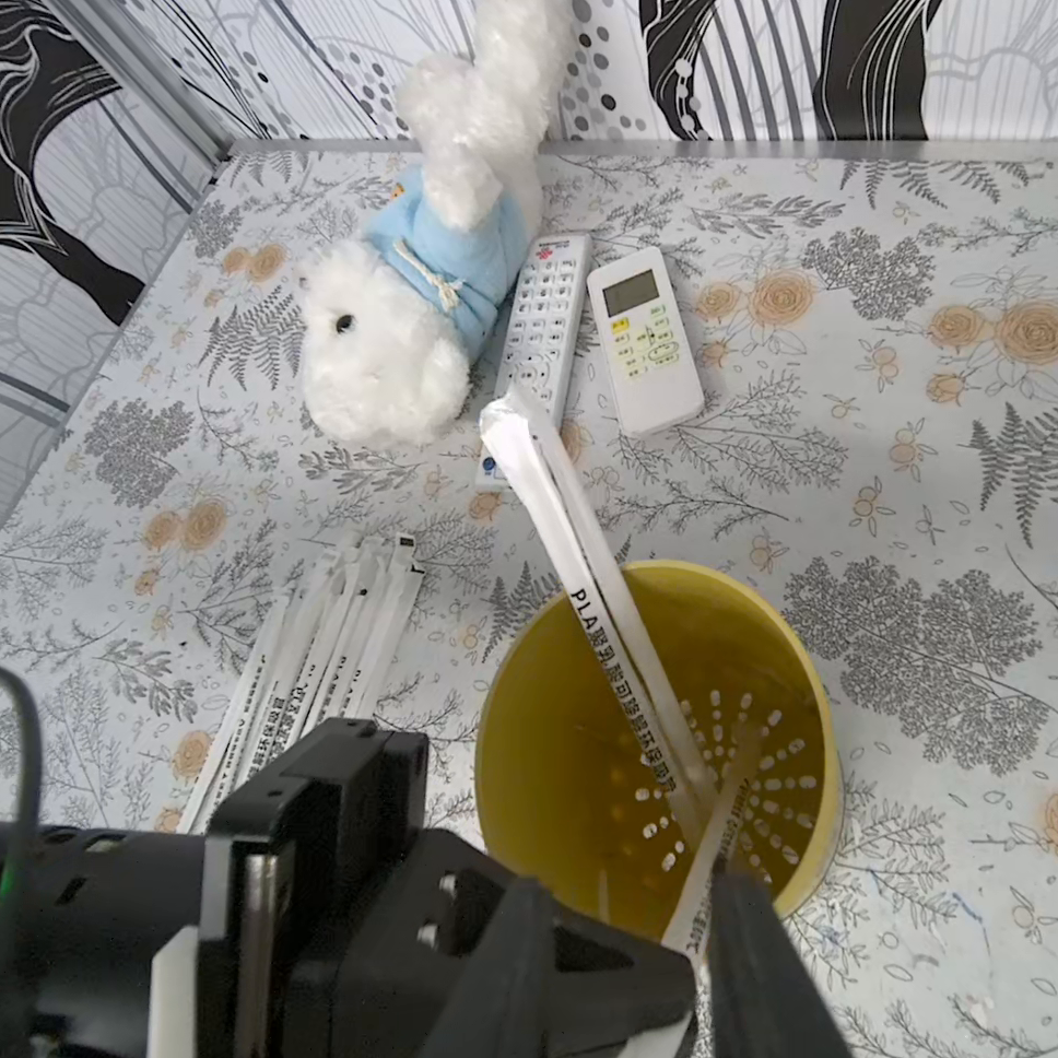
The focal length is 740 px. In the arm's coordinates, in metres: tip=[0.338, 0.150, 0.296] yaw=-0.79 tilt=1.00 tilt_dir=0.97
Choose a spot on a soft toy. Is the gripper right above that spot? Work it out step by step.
Soft toy: pixel (412, 289)
Where the gripper would land: (815, 933)
Offset right in the picture: about -0.195 m
Offset up in the picture: about 0.319 m
Picture right, in the arm's axes = (cos(yaw), sin(yaw)) = (cos(-0.79), sin(-0.79)) = (0.704, -0.710)
Picture up, in the arm's axes = (-sin(yaw), cos(yaw)) = (0.710, 0.704)
Move = offset right * picture right + offset up * picture up = -0.195 * (0.704, -0.710) + 0.319 * (0.710, 0.704) = (0.089, 0.363) m
New position = tip + move = (0.338, 0.150) + (0.089, 0.363) = (0.427, 0.513) m
Distance to move = sqrt(0.089^2 + 0.363^2) = 0.374 m
Lined up (within 0.02 m)? 0.374 >= 0.02, so no
